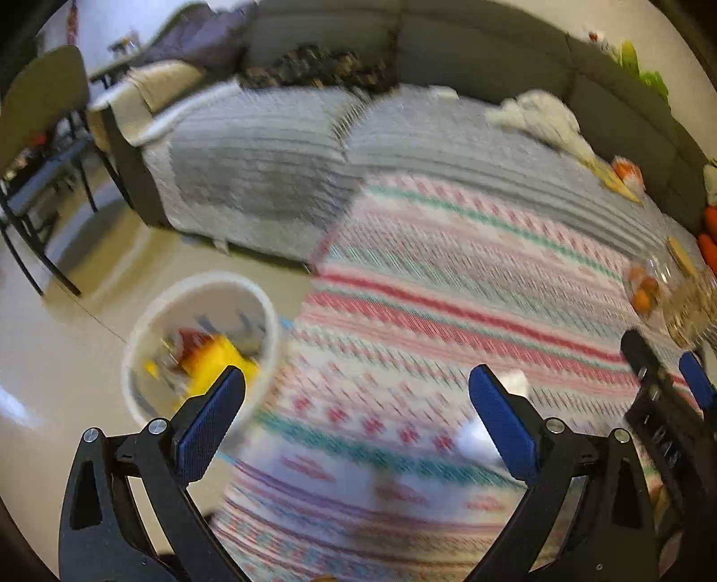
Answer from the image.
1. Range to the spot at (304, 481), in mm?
The spot at (304, 481) sits about 161 mm away.
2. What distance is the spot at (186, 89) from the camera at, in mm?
The depth is 520 mm.
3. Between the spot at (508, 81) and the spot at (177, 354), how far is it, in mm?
~981 mm
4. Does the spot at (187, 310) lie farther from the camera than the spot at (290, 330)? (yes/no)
yes
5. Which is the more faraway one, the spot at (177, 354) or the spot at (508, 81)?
The spot at (508, 81) is the more distant one.
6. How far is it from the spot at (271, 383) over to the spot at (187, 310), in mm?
Roughly 166 mm in a straight line.
